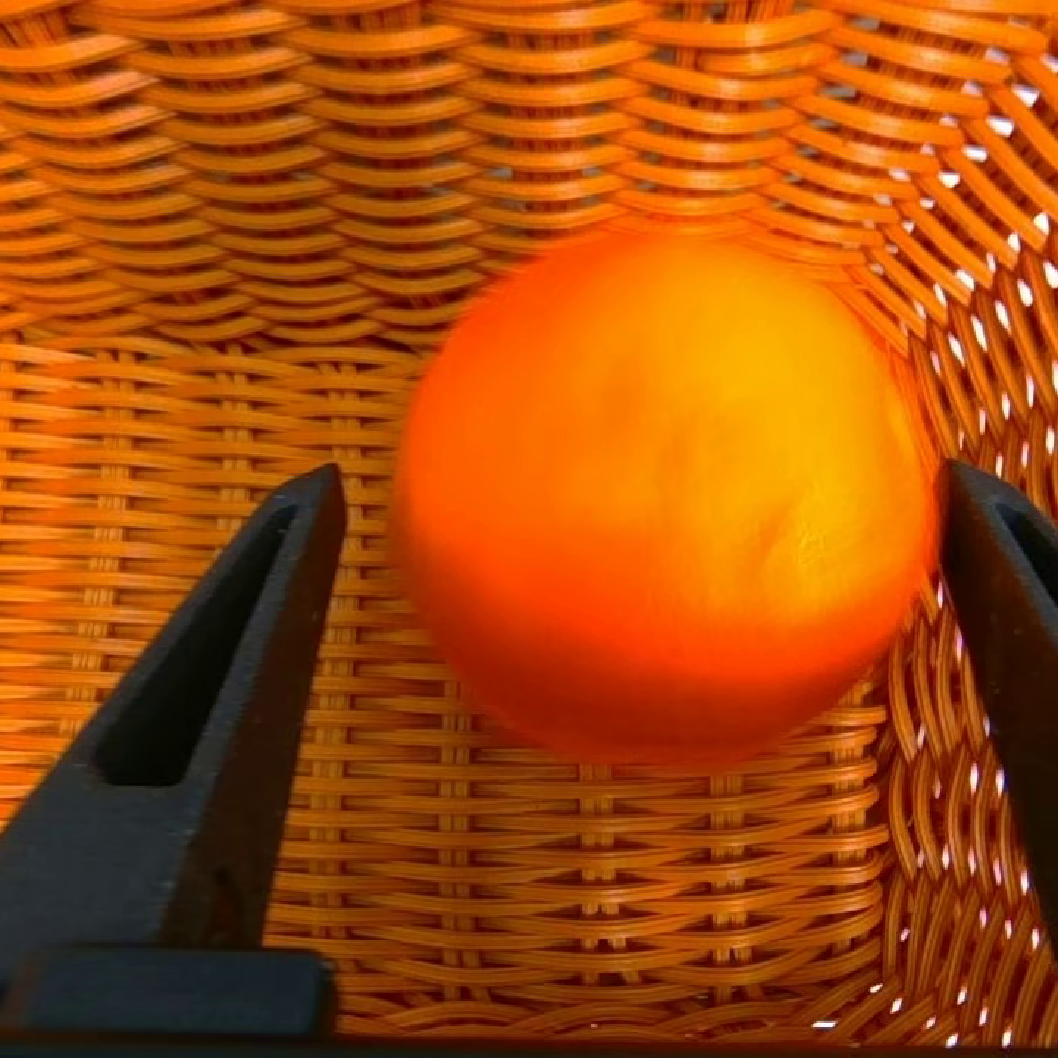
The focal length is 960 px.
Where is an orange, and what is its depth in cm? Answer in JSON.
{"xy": [664, 487], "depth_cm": 11.0}
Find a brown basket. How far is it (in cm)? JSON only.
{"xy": [50, 252], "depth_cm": 17.6}
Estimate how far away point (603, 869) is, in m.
0.177
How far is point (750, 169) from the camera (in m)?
0.164
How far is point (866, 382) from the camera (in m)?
0.120
